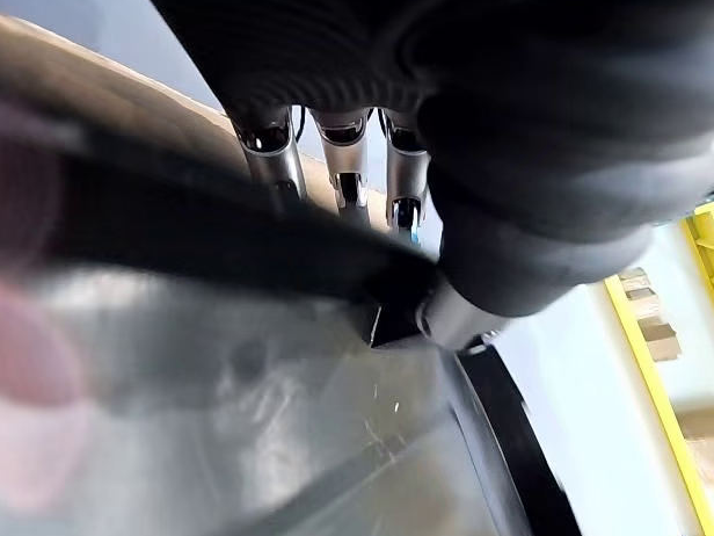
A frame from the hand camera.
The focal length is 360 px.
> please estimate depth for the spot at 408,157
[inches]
5.3 in
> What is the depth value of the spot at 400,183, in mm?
148 mm
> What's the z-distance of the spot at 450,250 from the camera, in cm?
8.9 cm
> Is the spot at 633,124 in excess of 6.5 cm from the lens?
no
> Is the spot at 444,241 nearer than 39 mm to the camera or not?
no
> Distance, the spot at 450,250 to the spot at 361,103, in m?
0.039 m
